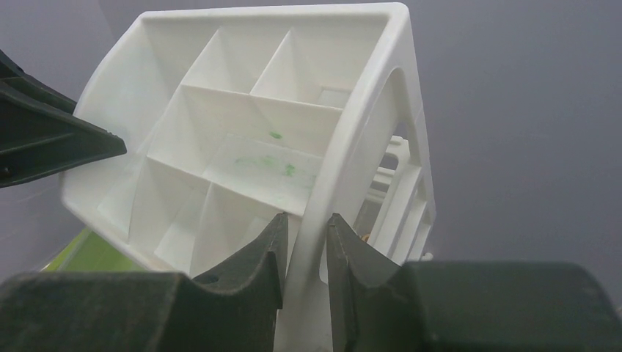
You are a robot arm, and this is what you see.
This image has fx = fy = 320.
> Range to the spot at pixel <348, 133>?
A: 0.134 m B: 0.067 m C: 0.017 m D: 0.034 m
A
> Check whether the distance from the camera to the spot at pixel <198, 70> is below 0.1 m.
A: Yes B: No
B
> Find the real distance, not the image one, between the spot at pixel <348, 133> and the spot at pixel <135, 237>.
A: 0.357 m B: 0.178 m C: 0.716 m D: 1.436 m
B
